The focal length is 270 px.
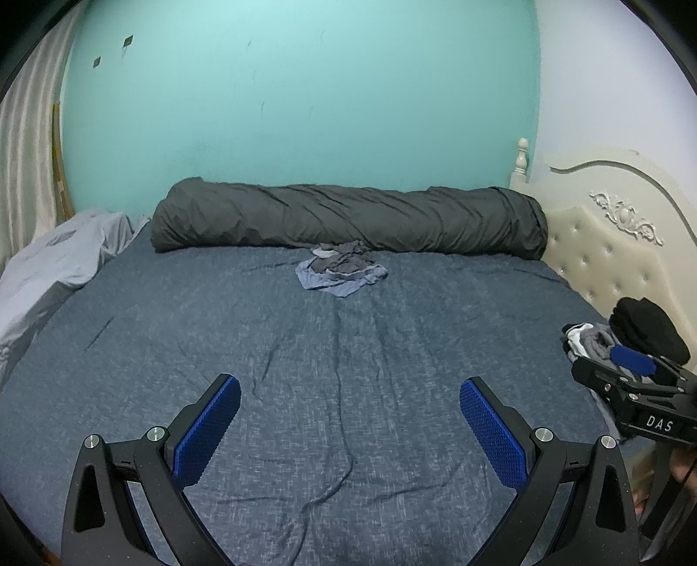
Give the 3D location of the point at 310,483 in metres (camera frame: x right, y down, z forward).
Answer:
(-0.062, 0.291, 0.344)

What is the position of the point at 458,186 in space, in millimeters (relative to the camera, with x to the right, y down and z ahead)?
(539, -553, 1185)

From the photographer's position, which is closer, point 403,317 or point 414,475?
point 414,475

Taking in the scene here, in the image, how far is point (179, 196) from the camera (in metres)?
0.860

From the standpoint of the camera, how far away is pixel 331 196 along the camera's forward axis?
104.4 centimetres

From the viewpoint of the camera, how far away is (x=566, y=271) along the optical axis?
0.853m

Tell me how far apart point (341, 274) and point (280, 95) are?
0.871 metres

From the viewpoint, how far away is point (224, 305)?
0.675 m

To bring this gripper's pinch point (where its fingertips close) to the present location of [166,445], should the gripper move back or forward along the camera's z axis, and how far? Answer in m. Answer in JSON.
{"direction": "back", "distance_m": 0.073}

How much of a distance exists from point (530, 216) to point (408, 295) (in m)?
0.713

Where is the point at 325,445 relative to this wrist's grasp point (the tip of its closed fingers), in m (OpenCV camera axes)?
(-0.041, 0.213, 0.269)

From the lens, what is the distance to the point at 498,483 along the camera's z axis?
1.072 ft

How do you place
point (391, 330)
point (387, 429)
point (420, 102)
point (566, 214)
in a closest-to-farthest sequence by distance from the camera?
1. point (387, 429)
2. point (391, 330)
3. point (566, 214)
4. point (420, 102)

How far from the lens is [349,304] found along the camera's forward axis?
0.737 metres

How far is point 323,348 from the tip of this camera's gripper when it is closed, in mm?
469

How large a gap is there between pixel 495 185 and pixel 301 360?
1291 millimetres

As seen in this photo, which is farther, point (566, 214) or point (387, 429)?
point (566, 214)

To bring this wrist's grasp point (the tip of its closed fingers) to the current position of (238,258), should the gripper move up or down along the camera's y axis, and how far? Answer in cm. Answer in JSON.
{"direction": "up", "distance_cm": 17.2}

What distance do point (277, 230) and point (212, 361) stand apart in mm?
569

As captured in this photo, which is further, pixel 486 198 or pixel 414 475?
pixel 486 198

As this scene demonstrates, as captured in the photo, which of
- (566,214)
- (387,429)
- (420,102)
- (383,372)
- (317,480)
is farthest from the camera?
(420,102)

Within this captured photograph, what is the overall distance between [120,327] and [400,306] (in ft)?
2.649

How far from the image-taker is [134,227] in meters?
1.023

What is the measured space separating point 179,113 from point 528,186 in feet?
5.784

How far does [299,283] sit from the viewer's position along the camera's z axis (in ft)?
2.612

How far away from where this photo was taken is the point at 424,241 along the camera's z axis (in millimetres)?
1002

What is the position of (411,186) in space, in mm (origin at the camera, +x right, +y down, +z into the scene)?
(292, -529, 1180)
